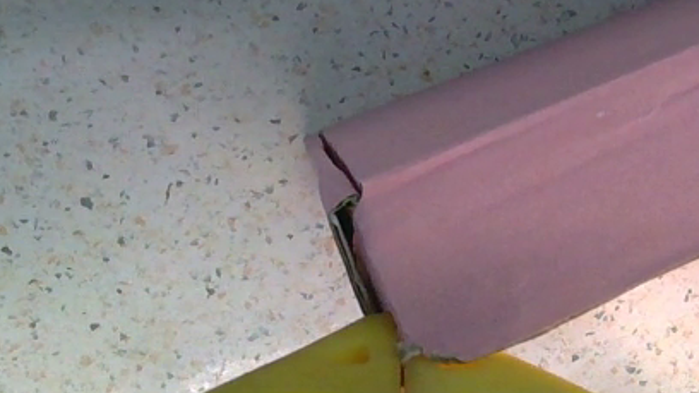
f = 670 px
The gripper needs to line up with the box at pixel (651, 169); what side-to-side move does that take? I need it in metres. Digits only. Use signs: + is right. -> +0.034
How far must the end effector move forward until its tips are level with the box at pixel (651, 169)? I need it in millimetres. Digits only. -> 12
